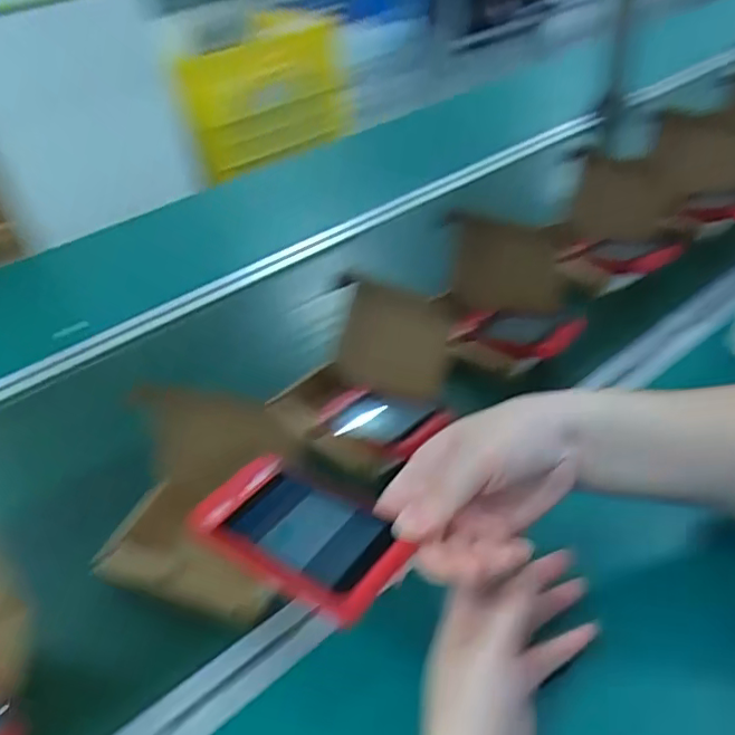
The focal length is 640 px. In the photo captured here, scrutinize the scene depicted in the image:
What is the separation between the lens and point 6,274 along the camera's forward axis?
1.294 m

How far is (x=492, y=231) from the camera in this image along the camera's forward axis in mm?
673

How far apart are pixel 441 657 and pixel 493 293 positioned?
44.6 centimetres

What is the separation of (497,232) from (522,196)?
0.417 metres

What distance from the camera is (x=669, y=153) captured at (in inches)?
31.21

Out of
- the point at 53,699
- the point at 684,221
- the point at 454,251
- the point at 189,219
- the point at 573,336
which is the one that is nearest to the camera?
the point at 53,699

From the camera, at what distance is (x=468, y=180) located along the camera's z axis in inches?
36.71

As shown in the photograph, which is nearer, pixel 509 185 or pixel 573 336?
pixel 573 336

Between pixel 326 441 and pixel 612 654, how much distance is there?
267 mm

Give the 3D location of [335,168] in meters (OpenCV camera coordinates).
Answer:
(-0.068, -0.423, 1.368)

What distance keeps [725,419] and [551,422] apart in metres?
0.110

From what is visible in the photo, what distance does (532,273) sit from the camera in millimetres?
700

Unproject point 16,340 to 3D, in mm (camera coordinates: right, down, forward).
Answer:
(-744, -58, 1364)

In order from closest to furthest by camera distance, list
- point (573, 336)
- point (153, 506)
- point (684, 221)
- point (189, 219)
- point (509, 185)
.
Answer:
point (153, 506)
point (573, 336)
point (684, 221)
point (509, 185)
point (189, 219)

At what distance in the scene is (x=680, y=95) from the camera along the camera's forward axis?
1.168 m

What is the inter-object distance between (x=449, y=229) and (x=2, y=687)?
524mm

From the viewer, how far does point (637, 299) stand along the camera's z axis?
68.7 cm

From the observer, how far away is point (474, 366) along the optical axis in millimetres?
602

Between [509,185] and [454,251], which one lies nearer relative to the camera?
[454,251]

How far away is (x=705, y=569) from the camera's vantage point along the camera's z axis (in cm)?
45.1

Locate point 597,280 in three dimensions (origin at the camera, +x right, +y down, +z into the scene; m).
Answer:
(0.254, -0.096, 0.714)
